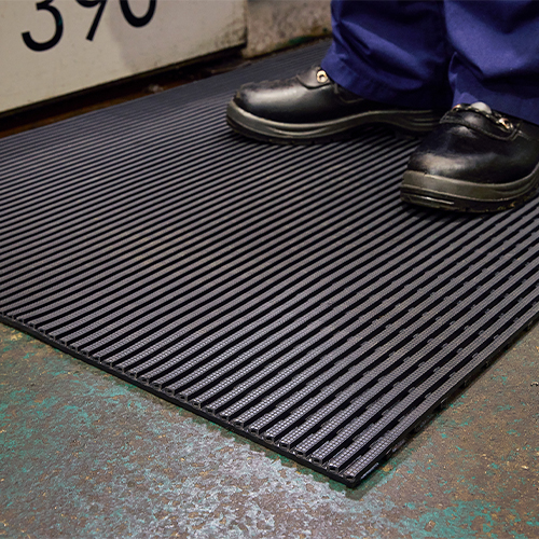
[INFO] the black safety boot at pixel <315, 110> measured width: 0.1 m
[INFO] depth reading for the black safety boot at pixel <315, 110>: 1.3 m
